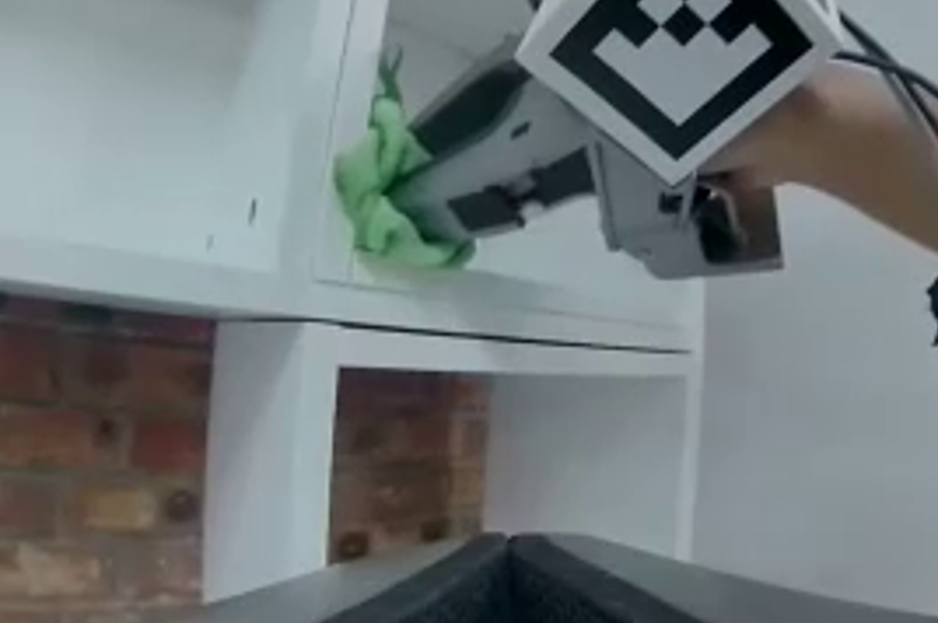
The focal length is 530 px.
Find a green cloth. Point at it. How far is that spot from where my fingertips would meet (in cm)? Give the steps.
Where the fingertips would meet: pixel (527, 518), depth ≈ 11.0 cm
Green cloth: pixel (365, 169), depth ≈ 21.2 cm
Forward = object depth - fingertip depth = 21.2 - 11.0 = 10.2 cm
Right of the fingertips ≈ -5.9 cm
Down from the fingertips ≈ -9.7 cm
Distance = √(forward² + right² + down²) = √(10.2² + (-5.9)² + (-9.7)²) = 15.3 cm
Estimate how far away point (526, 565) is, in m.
0.097
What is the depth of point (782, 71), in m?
0.127
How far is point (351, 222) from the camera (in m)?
0.214
